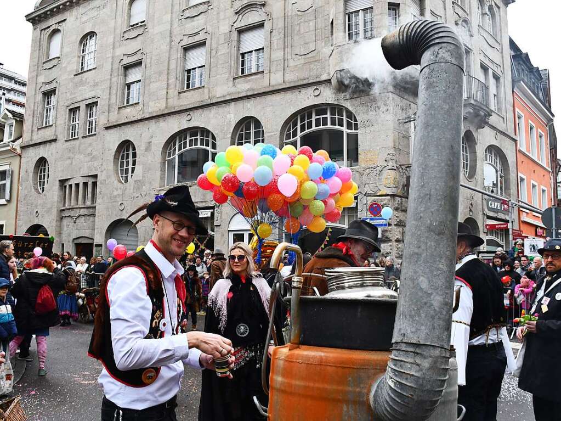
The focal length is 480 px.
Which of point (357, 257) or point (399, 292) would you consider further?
point (357, 257)

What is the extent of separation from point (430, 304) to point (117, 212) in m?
22.4

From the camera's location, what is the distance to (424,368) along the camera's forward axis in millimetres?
1674

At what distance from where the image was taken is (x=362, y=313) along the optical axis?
1.92 metres

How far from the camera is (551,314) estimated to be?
4.16 m

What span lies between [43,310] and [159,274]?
20.7 ft

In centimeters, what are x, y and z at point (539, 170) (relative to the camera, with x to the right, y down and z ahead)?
(1459, -225, 2723)

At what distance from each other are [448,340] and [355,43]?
16.0 metres

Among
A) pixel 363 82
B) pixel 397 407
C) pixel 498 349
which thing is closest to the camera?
pixel 397 407

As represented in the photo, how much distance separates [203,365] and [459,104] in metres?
1.94

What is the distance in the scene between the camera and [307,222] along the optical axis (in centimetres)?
877

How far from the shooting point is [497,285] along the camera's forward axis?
4137 millimetres

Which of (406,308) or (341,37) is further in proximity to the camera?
(341,37)

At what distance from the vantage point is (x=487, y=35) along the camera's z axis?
855 inches

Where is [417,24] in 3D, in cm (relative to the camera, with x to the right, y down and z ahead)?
(61, -82, 215)

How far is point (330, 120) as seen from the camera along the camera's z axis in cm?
1755

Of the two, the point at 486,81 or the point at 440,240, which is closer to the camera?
the point at 440,240

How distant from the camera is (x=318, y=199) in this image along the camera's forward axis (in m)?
8.48

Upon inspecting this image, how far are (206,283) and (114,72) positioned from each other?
14.5 metres

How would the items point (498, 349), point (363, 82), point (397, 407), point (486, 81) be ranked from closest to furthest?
1. point (397, 407)
2. point (498, 349)
3. point (363, 82)
4. point (486, 81)

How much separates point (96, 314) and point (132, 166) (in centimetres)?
2136

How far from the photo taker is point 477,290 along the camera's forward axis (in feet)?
13.1

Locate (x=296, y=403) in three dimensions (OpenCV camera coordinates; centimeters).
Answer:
(6, 75, 188)
